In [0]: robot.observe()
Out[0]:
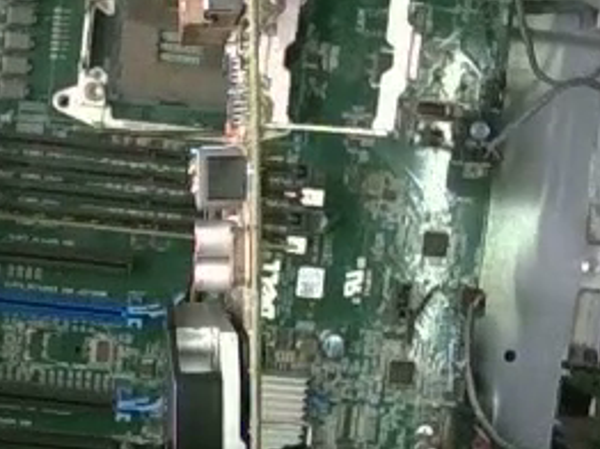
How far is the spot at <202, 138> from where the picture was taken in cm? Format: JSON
{"result_cm": 39}
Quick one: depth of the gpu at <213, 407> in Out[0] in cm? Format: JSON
{"result_cm": 14}
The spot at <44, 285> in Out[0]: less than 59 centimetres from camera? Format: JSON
{"result": true}
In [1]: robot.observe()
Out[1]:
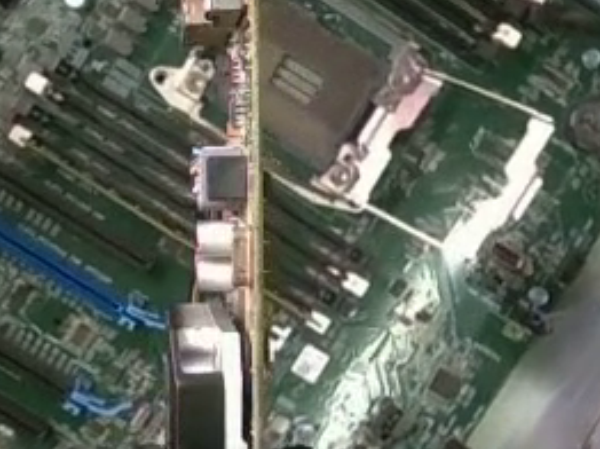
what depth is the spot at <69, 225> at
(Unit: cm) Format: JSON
{"result_cm": 35}
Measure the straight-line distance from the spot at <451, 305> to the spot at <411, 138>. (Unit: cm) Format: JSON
{"result_cm": 7}
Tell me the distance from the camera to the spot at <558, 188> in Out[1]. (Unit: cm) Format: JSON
{"result_cm": 39}
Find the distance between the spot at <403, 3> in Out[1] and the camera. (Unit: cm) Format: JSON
{"result_cm": 37}
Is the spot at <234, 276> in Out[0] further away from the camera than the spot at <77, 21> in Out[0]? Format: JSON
{"result": false}
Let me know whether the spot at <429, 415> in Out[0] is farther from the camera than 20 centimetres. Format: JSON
{"result": true}
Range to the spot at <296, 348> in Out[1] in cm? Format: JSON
{"result_cm": 38}
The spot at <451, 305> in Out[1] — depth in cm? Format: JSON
{"result_cm": 39}
